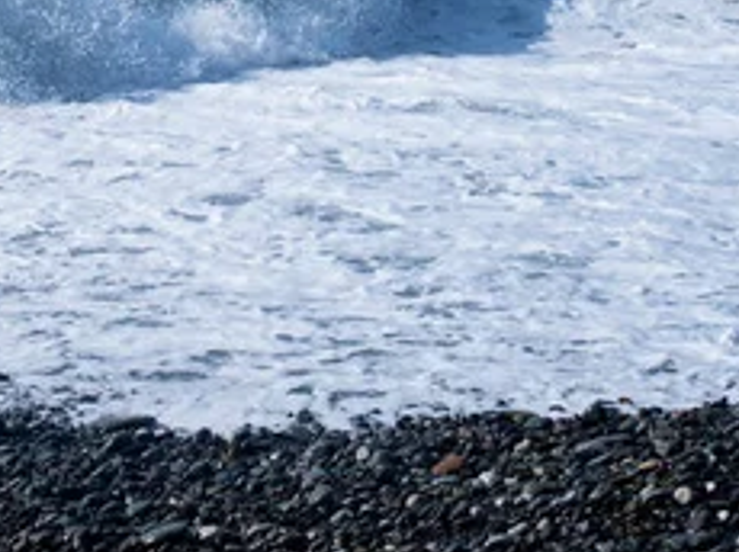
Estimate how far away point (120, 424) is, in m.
5.367
